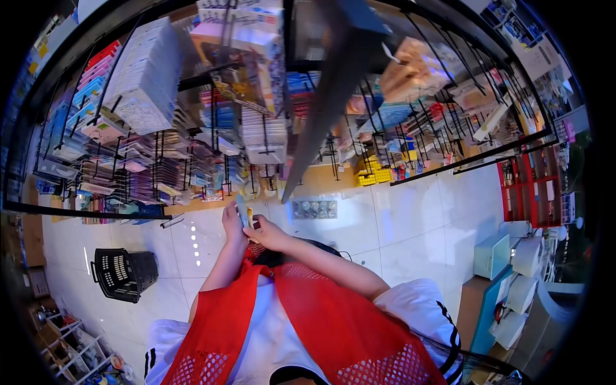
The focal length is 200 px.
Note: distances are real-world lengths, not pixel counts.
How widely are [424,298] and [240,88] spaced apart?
1.573 feet

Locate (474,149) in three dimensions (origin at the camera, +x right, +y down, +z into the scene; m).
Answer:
(0.874, -0.212, 0.656)

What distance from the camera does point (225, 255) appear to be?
15.46 inches

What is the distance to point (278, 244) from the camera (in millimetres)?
401

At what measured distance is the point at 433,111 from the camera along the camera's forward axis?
1.648 feet

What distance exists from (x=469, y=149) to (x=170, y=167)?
1380 mm

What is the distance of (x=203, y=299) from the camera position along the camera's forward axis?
0.26m

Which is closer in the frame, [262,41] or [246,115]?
[262,41]

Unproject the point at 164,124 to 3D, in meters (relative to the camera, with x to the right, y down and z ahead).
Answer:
(-0.216, -0.112, 0.257)

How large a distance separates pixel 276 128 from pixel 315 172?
37.13 inches

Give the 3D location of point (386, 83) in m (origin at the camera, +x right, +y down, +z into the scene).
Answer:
(0.190, -0.231, 0.342)

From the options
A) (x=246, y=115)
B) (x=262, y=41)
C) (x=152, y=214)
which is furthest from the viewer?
(x=152, y=214)

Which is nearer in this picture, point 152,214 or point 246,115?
point 246,115

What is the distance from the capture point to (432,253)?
4.683ft

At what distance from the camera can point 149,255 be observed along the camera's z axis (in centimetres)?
98.3

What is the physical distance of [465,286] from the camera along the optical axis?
4.453ft

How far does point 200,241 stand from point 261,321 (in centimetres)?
318.1

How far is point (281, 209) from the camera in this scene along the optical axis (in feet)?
4.30

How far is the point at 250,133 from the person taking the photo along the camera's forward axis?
0.41 m

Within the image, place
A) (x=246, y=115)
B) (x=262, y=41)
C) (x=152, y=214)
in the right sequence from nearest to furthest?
(x=262, y=41) → (x=246, y=115) → (x=152, y=214)

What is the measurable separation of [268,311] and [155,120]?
335 millimetres

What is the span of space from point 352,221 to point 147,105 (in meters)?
1.82
